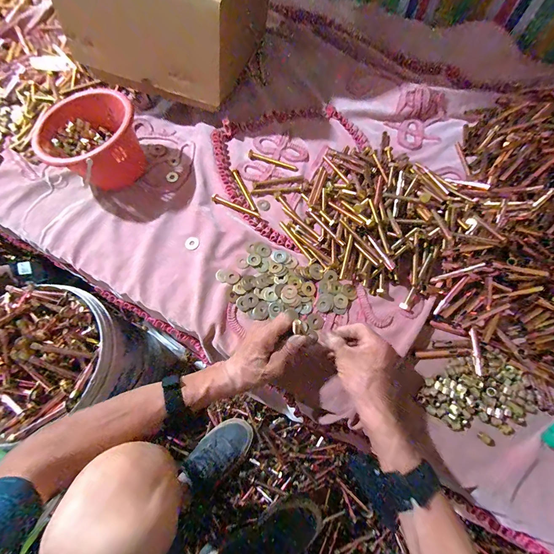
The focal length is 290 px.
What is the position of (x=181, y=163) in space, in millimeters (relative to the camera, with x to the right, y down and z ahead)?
(-200, -238, 603)

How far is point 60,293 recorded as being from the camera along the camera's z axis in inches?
24.32

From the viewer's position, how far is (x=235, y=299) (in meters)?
0.489

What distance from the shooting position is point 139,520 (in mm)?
250

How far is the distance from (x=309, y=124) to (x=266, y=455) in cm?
76.9

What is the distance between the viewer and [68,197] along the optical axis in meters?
0.565

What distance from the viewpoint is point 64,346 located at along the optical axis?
55.2 cm

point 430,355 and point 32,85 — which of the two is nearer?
point 430,355

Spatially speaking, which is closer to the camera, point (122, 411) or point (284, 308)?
point (122, 411)

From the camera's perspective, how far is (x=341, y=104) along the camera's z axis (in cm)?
65.5

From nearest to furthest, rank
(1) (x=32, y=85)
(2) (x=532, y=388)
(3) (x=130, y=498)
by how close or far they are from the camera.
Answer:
1. (3) (x=130, y=498)
2. (2) (x=532, y=388)
3. (1) (x=32, y=85)

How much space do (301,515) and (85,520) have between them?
56.3 centimetres

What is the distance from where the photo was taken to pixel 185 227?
539mm

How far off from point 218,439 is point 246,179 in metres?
0.591

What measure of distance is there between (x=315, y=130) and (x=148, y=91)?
41.3cm

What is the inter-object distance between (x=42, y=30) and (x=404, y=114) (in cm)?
94.0

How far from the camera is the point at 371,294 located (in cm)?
49.9

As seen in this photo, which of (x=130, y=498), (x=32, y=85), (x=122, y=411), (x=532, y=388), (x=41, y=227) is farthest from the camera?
(x=32, y=85)

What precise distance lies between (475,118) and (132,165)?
75.5 cm

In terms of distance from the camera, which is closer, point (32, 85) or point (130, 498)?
point (130, 498)

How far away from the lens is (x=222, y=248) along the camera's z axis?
52.1 centimetres

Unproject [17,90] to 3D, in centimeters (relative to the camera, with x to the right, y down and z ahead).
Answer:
(-58.6, -42.0, 64.6)

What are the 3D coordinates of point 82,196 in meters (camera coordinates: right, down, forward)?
(-0.385, -0.159, 0.565)
